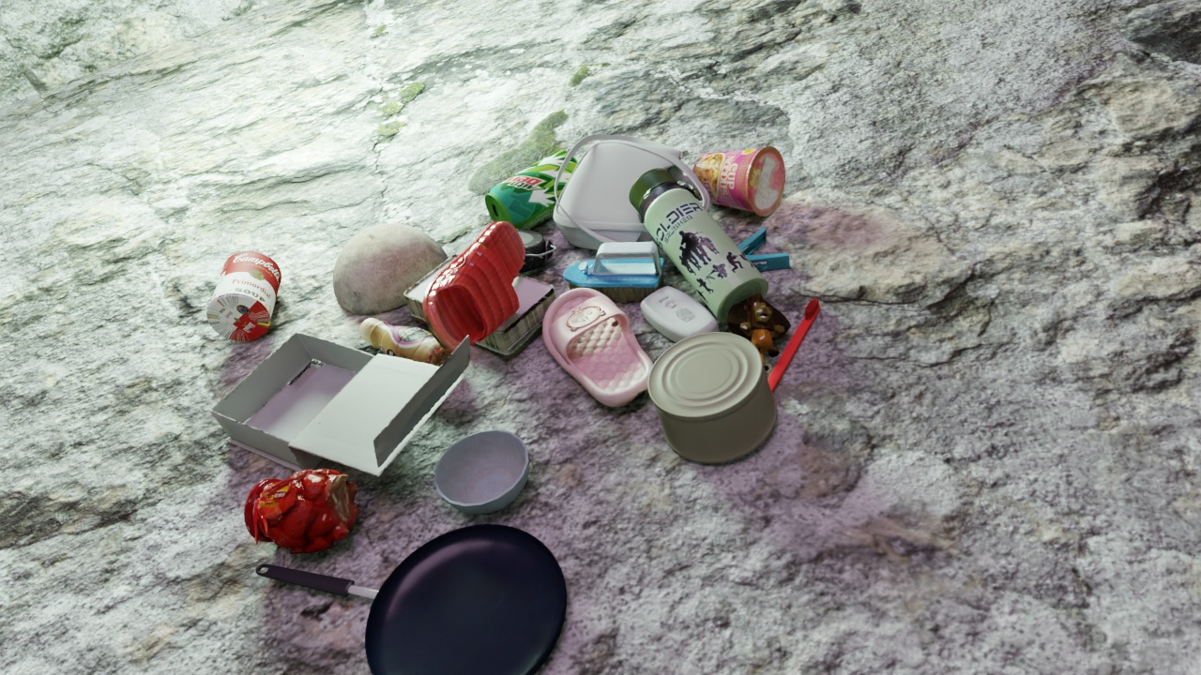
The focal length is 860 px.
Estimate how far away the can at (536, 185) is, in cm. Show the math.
Opposite edges: (488, 212), (577, 163)
Actual size ≈ 15.7 cm
Size in pixels = √((577 - 488)² + (212 - 163)²) = 102 px
Depth = focal length · actual size / size in pixels = 860 · 15.7 / 102 = 132.4 cm
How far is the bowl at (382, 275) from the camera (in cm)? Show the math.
Opposite edges: (417, 228), (344, 310)
Actual size ≈ 16.5 cm
Size in pixels = √((417 - 344)² + (310 - 228)²) = 110 px
Depth = focal length · actual size / size in pixels = 860 · 16.5 / 110 = 129.0 cm
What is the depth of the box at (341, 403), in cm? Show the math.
Opposite edges: (213, 414), (469, 344)
Actual size ≈ 32.0 cm
Size in pixels = √((469 - 213)² + (414 - 344)²) = 265 px
Depth = focal length · actual size / size in pixels = 860 · 32.0 / 265 = 103.8 cm
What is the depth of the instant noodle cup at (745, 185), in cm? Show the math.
Opposite edges: (694, 171), (785, 172)
Actual size ≈ 13.1 cm
Size in pixels = √((785 - 694)² + (172 - 171)²) = 91 px
Depth = focal length · actual size / size in pixels = 860 · 13.1 / 91 = 123.8 cm
